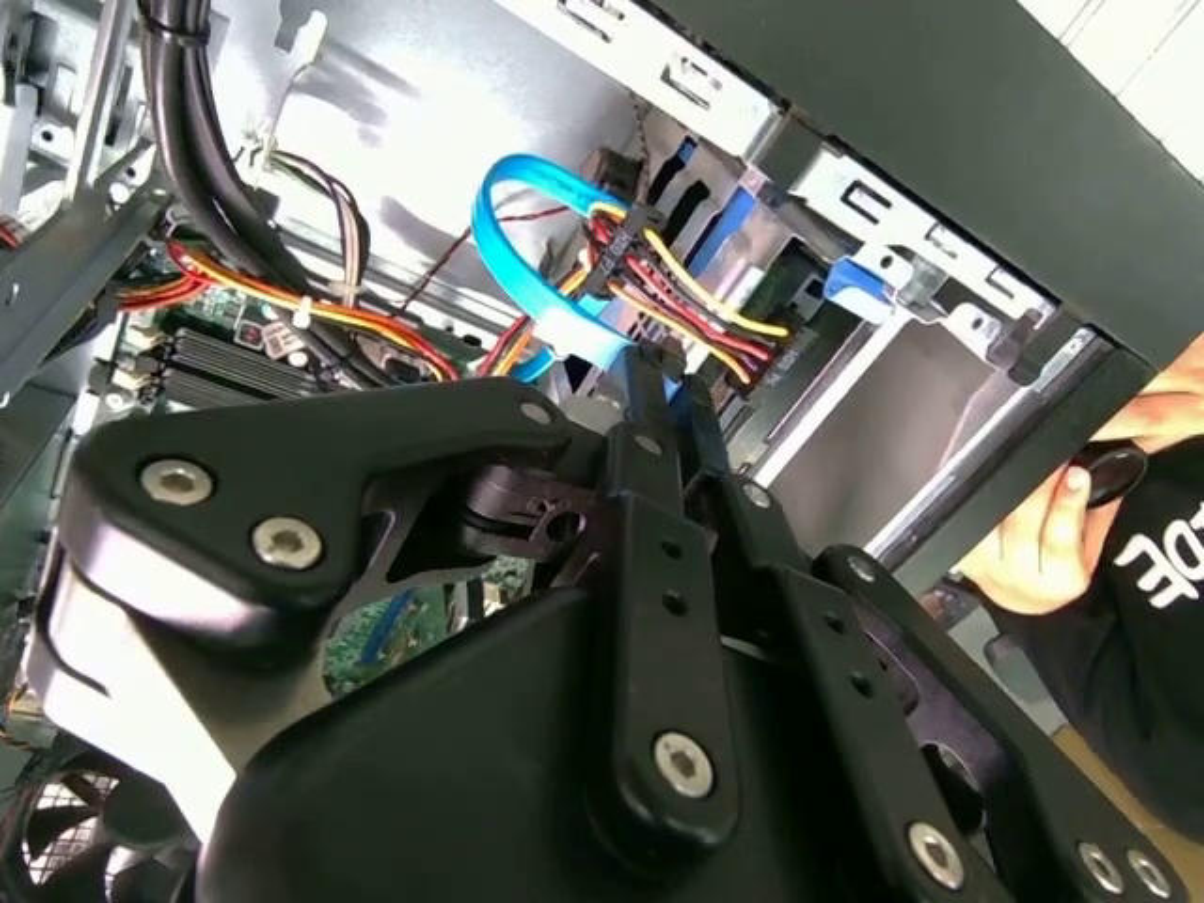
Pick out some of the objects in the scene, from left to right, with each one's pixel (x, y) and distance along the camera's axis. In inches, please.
black cooling fan: [93, 828]; 12.8 in
black cable bundle: [200, 168]; 6.8 in
red and yellow wire: [200, 271]; 10.2 in
green circuit board: [367, 644]; 16.8 in
blue flat cable: [529, 371]; 11.2 in
blue flat cable: [559, 322]; 6.6 in
red and yellow wire: [659, 247]; 6.8 in
red and yellow wire: [674, 316]; 7.1 in

